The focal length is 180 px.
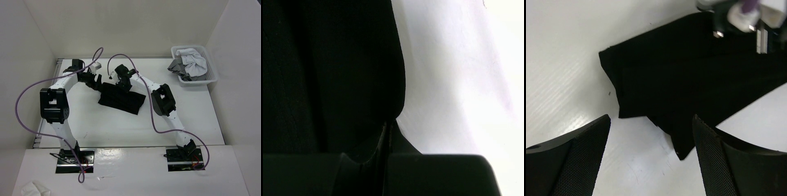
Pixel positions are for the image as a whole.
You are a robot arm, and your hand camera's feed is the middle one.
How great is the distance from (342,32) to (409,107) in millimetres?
76

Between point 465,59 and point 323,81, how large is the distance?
0.350 feet

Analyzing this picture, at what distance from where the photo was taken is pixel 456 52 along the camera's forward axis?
0.427 ft

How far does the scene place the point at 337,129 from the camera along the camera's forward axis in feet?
0.470

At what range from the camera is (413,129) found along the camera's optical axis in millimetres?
158

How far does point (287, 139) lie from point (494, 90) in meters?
0.178

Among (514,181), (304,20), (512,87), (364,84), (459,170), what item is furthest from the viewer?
(514,181)

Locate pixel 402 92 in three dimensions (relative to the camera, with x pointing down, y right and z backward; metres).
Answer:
(-0.004, 0.007, -0.135)

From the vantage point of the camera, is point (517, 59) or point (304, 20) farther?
point (517, 59)

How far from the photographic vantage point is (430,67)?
0.133 metres

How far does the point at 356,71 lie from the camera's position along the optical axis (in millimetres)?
124

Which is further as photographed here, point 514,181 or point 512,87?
point 514,181

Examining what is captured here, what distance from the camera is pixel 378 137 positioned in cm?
9.9

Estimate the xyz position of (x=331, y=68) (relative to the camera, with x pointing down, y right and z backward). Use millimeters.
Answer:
(-20, -42, -122)

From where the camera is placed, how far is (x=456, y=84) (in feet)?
0.469

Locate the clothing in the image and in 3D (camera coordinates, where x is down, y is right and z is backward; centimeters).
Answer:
(315, 74), at (-1.7, -5.4, -12.3)

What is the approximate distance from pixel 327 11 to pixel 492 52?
4.75 inches

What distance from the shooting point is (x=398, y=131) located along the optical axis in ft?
0.365
